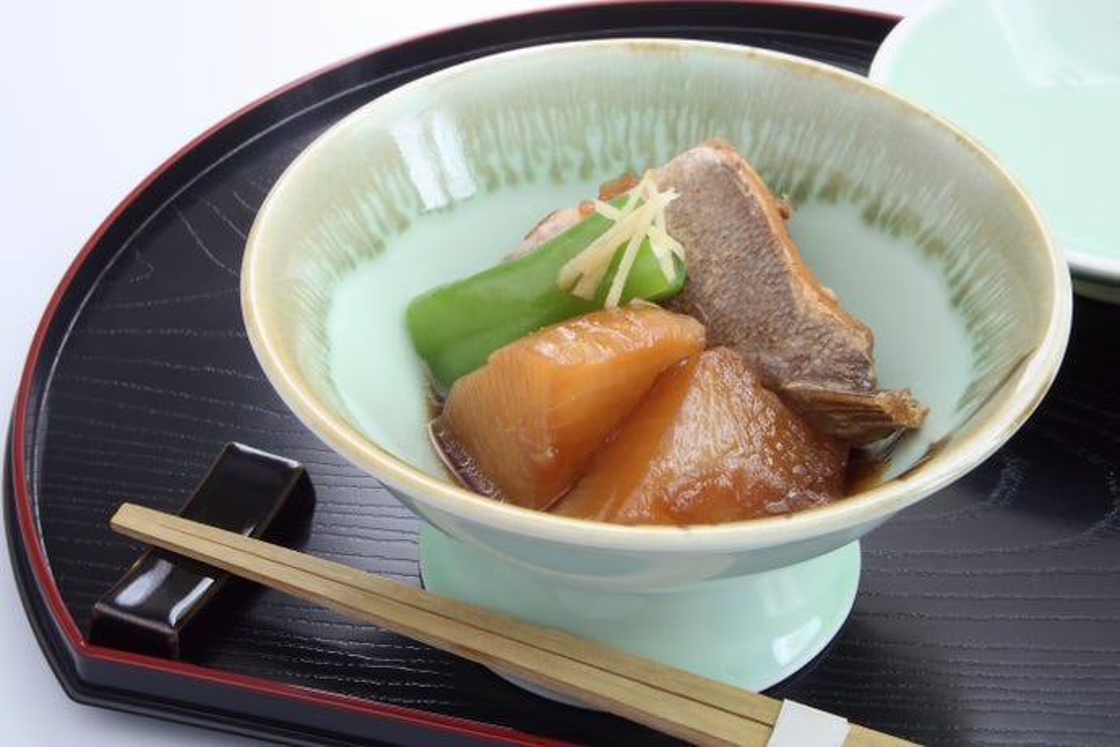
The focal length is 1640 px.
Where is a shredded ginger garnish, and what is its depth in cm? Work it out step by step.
Pixel: (628, 234)
Edge pixels: (573, 294), (676, 192)
Apparent span = √((676 - 573)² + (294 - 192)²) = 145 px
Actual span ≈ 2.9 cm
Distance = focal length × actual span / apparent span = 1640 × 2.9 / 145 = 32.8 cm
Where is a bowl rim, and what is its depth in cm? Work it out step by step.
Pixel: (663, 538)
Edge pixels: (260, 362), (1052, 369)
Apparent span = √((1052 - 260)² + (369 - 362)²) = 792 px
Actual span ≈ 13.1 cm
Distance = focal length × actual span / apparent span = 1640 × 13.1 / 792 = 27.1 cm
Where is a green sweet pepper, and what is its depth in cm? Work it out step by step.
Pixel: (523, 299)
Edge pixels: (413, 341), (676, 257)
Apparent span = √((676 - 413)² + (341 - 257)²) = 276 px
Actual span ≈ 5.6 cm
Distance = focal length × actual span / apparent span = 1640 × 5.6 / 276 = 33.3 cm
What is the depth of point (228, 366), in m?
0.395
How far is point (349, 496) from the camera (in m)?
0.362
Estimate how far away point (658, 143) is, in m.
0.368
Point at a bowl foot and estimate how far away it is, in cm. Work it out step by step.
Pixel: (674, 619)
Edge pixels: (424, 583), (840, 626)
Apparent span = √((840 - 424)² + (626 - 583)²) = 418 px
Actual span ≈ 8.3 cm
Distance = focal length × actual span / apparent span = 1640 × 8.3 / 418 = 32.6 cm
